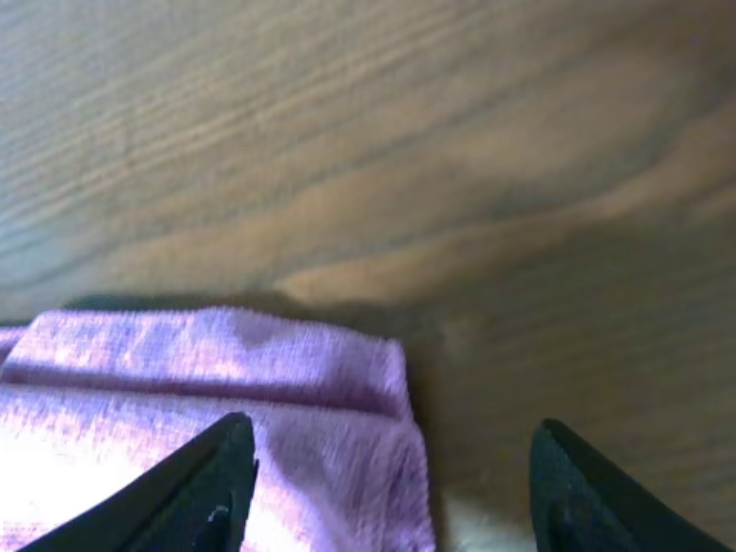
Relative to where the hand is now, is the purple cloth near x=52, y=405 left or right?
left
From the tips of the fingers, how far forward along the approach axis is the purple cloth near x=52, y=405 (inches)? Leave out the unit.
1.5
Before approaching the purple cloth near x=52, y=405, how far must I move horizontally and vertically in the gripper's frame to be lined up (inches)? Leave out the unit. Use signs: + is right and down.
(-3.8, 0.8)
